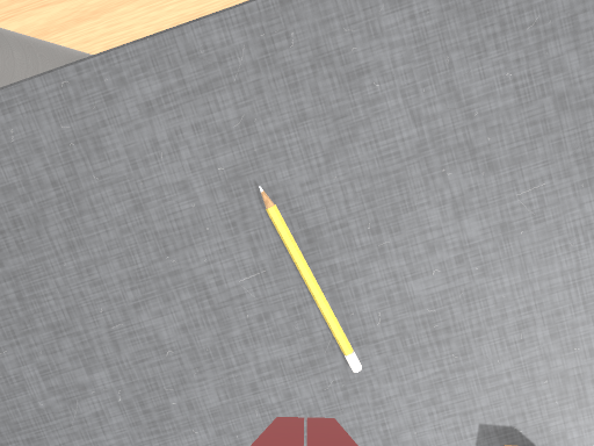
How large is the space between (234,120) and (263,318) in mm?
136

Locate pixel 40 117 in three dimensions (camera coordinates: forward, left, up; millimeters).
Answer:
(357, 167, 68)

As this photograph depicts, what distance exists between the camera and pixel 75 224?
37.0cm

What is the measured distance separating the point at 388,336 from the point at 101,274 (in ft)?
0.66

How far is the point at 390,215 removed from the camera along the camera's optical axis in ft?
1.20

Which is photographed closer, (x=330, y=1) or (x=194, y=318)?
(x=330, y=1)

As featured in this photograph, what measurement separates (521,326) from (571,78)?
166mm

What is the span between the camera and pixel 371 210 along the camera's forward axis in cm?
36.4

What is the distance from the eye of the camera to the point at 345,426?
39.3 centimetres

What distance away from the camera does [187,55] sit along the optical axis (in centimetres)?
34.8

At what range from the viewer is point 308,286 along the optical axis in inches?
14.54

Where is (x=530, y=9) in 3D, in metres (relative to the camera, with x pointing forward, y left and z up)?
(0.339, -0.144, 0.131)

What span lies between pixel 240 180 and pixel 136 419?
0.622 ft

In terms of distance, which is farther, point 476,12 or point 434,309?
point 434,309

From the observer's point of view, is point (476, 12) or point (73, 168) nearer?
point (476, 12)

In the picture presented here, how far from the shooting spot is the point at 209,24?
1.129 ft

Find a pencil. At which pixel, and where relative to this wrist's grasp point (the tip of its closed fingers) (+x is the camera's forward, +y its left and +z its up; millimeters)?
(311, 282), offset (245, -8, 7)

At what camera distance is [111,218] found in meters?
0.37
